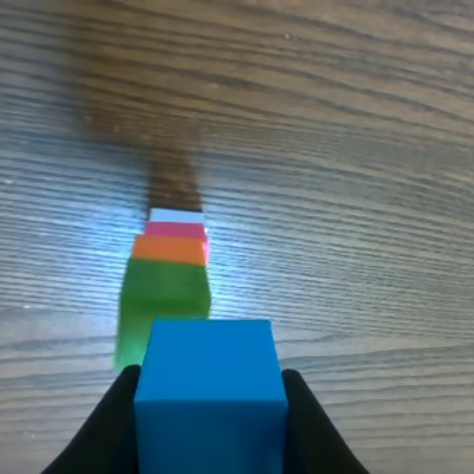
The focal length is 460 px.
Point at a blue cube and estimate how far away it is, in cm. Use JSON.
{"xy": [209, 395], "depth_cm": 7.5}
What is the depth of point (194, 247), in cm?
16.4
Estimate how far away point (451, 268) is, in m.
0.253
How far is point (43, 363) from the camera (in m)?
0.249
